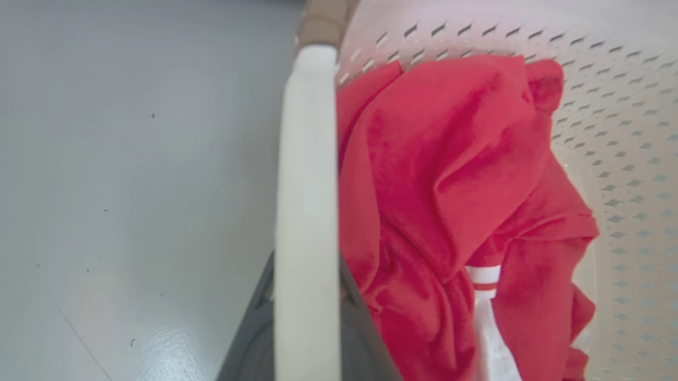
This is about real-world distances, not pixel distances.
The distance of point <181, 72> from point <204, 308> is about 14.4 centimeters.
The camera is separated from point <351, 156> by 13.3 centimeters.
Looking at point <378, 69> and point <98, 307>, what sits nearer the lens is point <378, 69>.
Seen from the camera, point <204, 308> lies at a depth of 19.7 centimeters.
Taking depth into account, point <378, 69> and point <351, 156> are 4.4 centimeters apart.
